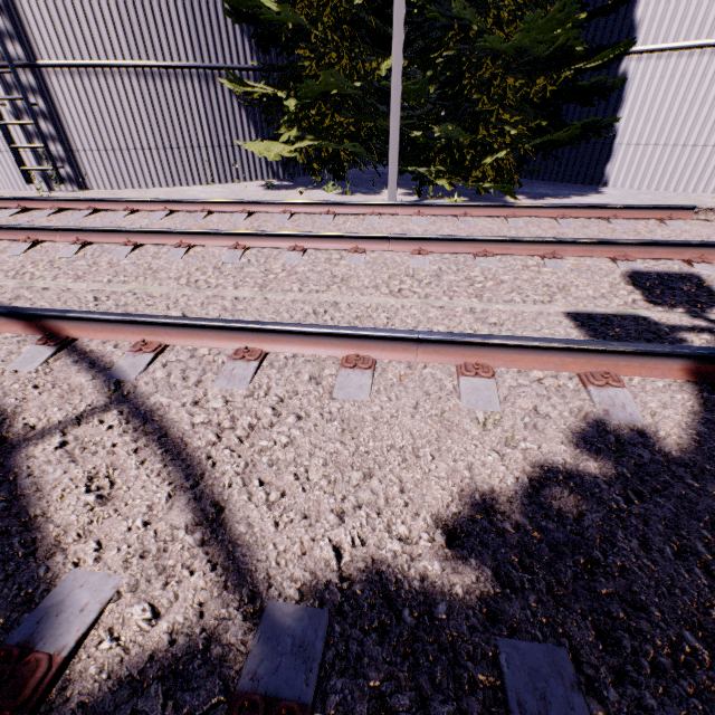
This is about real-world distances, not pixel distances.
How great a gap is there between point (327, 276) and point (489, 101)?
6799mm

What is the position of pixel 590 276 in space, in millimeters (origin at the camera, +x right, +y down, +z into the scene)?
(2548, -886, 3910)

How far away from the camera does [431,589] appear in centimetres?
131

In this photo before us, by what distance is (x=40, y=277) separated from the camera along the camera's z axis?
4363 mm

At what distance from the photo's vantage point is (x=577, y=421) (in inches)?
79.0

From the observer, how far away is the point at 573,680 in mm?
1076

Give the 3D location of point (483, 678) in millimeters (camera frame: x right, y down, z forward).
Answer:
(385, 983, 1094)

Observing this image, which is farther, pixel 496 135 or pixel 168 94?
pixel 168 94

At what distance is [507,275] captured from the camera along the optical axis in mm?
3961

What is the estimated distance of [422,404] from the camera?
214 centimetres

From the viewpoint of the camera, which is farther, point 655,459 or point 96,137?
point 96,137

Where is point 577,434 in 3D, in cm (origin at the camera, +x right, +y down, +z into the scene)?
(119, 41, 193)

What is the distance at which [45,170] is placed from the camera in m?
9.62

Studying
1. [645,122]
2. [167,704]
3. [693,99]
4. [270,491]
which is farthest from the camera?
[645,122]

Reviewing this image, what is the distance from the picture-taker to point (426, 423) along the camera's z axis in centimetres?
201

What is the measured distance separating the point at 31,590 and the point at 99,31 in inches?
480

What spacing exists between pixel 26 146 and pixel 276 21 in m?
7.19

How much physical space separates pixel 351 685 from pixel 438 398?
56.2 inches

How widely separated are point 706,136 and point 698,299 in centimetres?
782

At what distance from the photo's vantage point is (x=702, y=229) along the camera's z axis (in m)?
5.29

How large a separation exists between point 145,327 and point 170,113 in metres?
9.98

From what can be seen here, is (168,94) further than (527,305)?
Yes

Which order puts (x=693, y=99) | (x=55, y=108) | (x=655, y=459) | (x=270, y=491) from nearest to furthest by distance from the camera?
(x=270, y=491) → (x=655, y=459) → (x=693, y=99) → (x=55, y=108)
